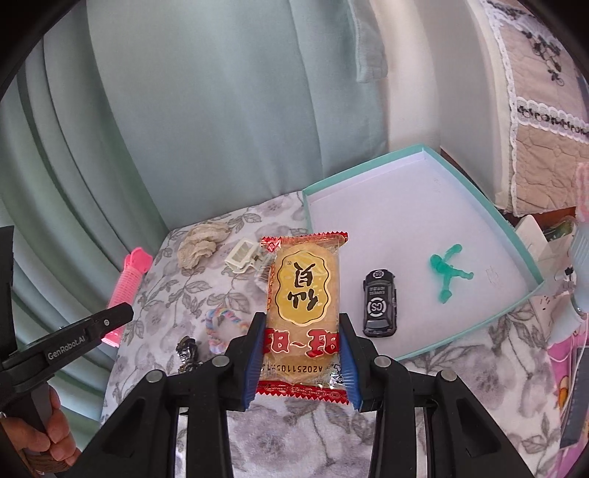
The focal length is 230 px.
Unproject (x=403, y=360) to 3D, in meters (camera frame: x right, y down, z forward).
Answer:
(0.099, 0.096, 0.183)

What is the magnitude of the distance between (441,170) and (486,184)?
7.8cm

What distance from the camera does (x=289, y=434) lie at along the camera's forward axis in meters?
0.167

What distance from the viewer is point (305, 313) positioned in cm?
11.0

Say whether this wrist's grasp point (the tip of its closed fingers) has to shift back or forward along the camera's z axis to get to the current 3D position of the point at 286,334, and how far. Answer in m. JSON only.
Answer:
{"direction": "back", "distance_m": 0.023}

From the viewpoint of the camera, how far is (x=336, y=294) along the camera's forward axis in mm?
115

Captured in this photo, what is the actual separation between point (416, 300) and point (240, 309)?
0.707 feet

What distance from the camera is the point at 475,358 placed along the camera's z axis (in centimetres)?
15.4

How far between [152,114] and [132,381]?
1.496 ft

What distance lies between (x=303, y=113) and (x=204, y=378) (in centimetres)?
37.3

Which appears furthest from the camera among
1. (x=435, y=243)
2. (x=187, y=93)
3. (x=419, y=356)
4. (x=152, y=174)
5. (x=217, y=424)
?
(x=152, y=174)

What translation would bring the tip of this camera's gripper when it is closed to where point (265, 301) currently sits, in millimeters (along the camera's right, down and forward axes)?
(-44, 18, 157)

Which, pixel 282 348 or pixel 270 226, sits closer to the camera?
pixel 282 348

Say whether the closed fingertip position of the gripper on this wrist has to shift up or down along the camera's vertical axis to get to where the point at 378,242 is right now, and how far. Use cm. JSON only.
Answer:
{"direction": "up", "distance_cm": 5.8}

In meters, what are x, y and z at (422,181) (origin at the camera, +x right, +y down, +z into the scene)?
(0.189, -0.120, 0.295)

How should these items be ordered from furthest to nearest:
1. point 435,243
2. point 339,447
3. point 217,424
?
point 435,243 → point 339,447 → point 217,424

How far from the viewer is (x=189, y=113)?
299 mm

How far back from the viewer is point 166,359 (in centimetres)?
26.6

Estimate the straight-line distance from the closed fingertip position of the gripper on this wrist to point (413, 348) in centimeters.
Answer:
12.8

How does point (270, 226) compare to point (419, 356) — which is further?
point (270, 226)

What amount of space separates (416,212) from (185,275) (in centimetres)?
39.5

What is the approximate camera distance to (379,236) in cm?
27.7

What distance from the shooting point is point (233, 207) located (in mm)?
467

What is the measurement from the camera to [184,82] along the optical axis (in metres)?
0.252

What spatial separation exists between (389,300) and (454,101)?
12.64 inches

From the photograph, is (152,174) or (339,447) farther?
(152,174)

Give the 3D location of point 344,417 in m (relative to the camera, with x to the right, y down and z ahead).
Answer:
(0.042, 0.143, 0.165)
